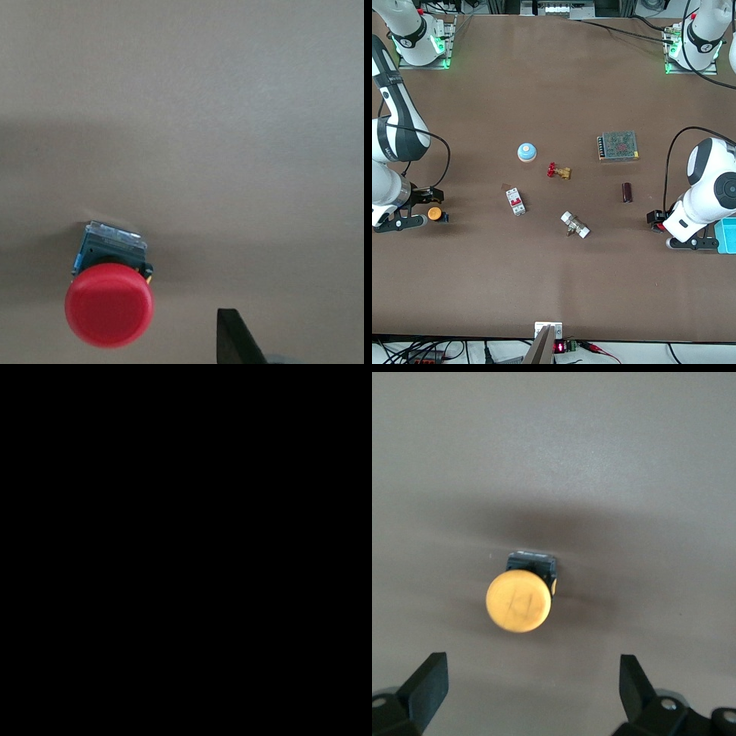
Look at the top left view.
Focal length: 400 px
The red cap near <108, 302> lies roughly 1.0 cm from the fingertips.
